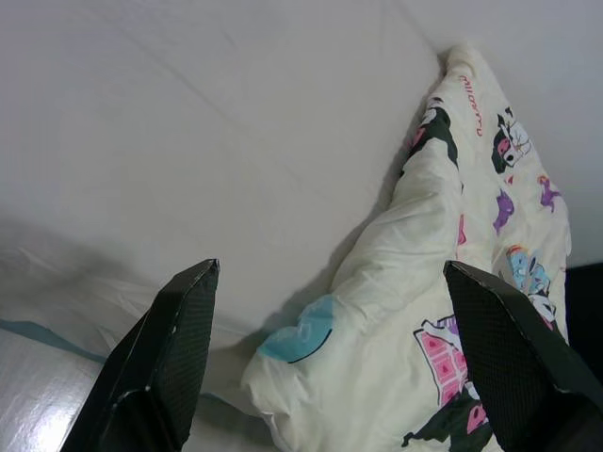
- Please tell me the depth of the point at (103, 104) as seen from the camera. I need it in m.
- 0.32 metres
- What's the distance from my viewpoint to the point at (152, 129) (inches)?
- 13 inches
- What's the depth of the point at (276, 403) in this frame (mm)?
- 292 millimetres
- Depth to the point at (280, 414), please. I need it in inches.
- 12 inches
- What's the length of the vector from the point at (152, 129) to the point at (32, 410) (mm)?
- 543 millimetres
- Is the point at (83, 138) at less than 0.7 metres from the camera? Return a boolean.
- true
